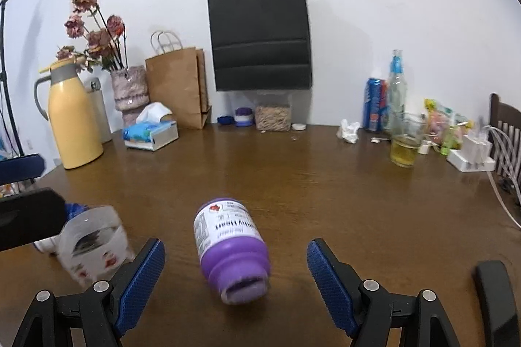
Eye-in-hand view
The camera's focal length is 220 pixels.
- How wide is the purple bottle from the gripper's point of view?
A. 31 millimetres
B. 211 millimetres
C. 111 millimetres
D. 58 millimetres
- D
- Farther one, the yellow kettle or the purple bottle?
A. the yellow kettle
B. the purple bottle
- A
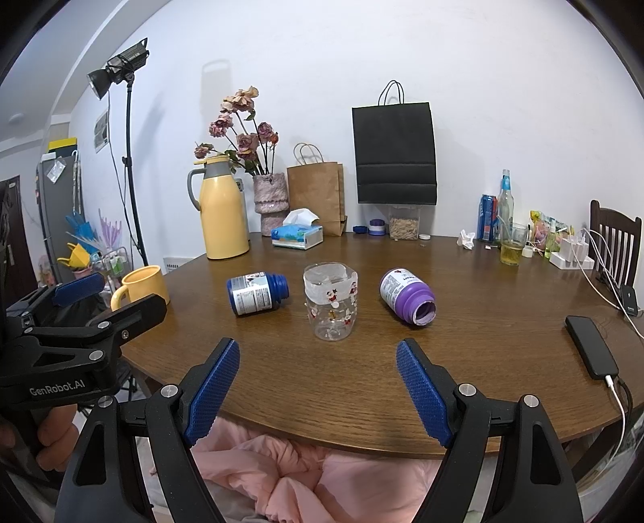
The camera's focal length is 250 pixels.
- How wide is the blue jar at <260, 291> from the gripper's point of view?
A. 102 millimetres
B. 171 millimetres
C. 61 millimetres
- C
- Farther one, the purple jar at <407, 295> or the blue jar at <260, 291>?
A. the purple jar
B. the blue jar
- B
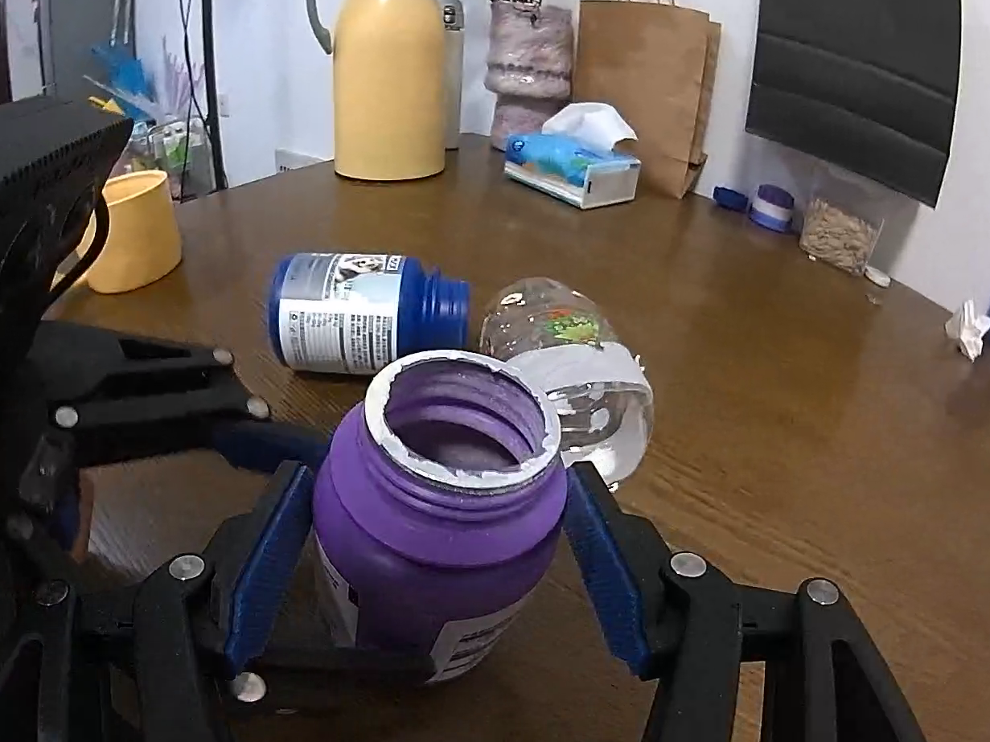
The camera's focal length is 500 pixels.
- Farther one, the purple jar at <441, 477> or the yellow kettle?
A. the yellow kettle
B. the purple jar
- A
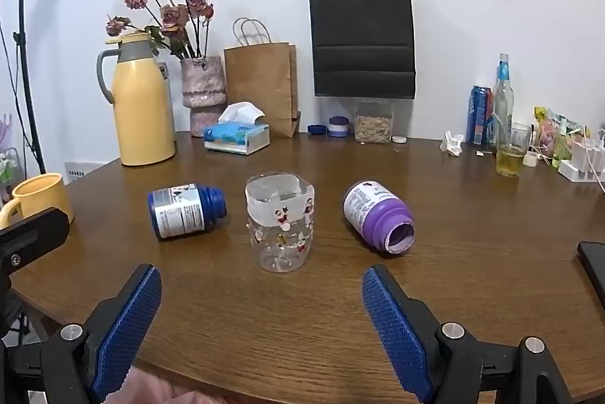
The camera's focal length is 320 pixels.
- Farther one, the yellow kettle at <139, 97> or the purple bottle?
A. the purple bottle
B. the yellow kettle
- B
